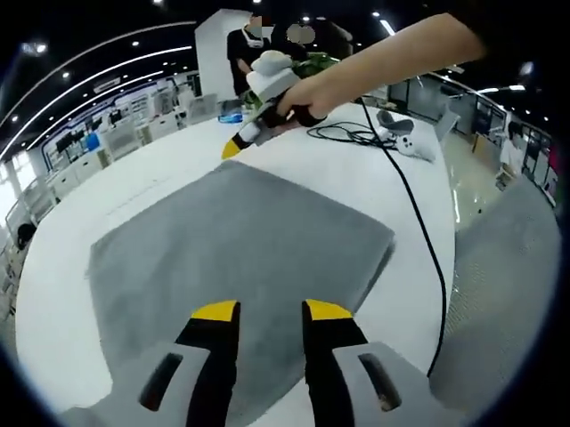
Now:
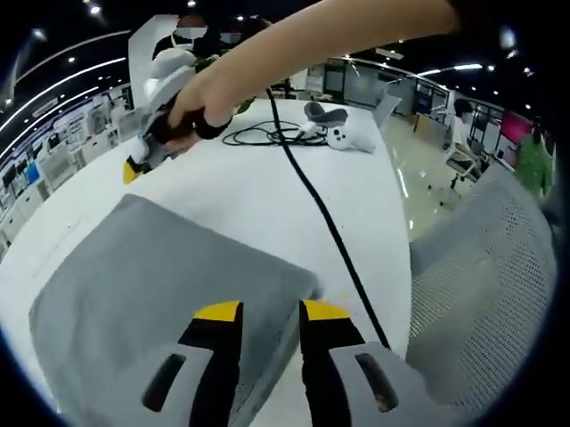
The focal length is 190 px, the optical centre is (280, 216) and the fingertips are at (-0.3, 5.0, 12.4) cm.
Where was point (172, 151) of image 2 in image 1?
[276, 134]
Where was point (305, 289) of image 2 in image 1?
[386, 242]
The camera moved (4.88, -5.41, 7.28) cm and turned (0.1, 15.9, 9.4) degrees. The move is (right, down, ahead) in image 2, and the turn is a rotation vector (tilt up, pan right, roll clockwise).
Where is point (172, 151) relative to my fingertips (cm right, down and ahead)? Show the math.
Match in image 1: (276, 134)
Lens distortion: too large to triangulate
Depth by eye ~ 20.3 cm
Right of the camera ~ -13.7 cm
Down from the camera ~ -8.3 cm
Offset = (right, down, depth) - fingertips = (-13.7, -8.3, 20.3) - (-0.3, 5.0, 12.4) = (-13.4, -13.3, 7.9) cm
Between the fingers? no
